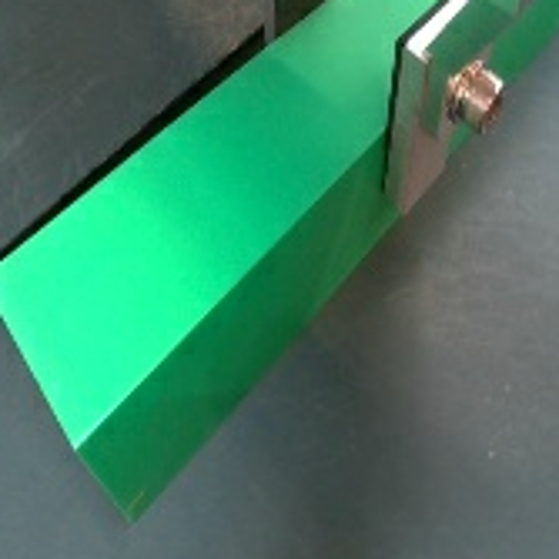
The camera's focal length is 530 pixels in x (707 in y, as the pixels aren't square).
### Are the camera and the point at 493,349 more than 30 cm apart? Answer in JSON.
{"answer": false}

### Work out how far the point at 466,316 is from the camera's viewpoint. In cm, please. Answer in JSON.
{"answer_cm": 14.0}

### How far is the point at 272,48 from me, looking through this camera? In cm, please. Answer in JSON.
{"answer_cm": 14.7}

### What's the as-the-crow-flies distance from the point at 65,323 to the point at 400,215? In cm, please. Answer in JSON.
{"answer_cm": 9.3}

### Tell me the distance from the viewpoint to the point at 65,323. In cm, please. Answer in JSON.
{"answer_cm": 11.3}

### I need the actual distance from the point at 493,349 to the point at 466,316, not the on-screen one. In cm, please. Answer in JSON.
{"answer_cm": 1.0}

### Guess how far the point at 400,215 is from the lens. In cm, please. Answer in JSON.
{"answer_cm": 15.5}

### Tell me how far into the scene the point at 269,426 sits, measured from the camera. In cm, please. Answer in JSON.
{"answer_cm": 13.1}

